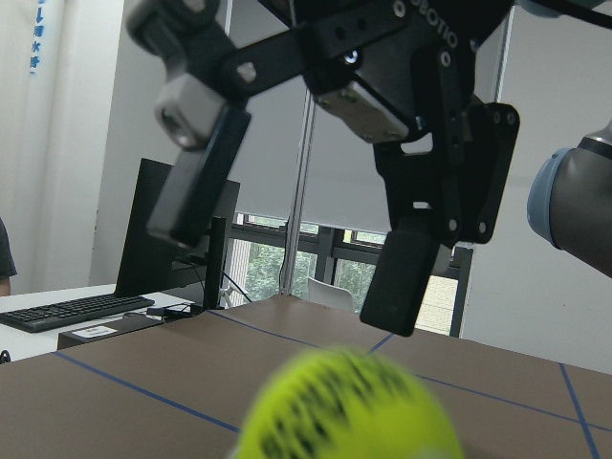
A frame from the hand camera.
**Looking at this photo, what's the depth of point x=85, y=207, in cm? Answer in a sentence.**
The range from the camera to point x=85, y=207 is 230.2 cm.

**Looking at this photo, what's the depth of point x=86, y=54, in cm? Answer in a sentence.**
The range from the camera to point x=86, y=54 is 230.7 cm.

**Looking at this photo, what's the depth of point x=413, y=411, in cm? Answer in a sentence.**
The range from the camera to point x=413, y=411 is 11.8 cm.

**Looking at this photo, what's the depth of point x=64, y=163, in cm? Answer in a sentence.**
The range from the camera to point x=64, y=163 is 235.4 cm.

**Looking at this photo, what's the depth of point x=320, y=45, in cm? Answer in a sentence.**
The range from the camera to point x=320, y=45 is 12.5 cm.

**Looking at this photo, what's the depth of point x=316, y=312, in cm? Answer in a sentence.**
The range from the camera to point x=316, y=312 is 125.3 cm.

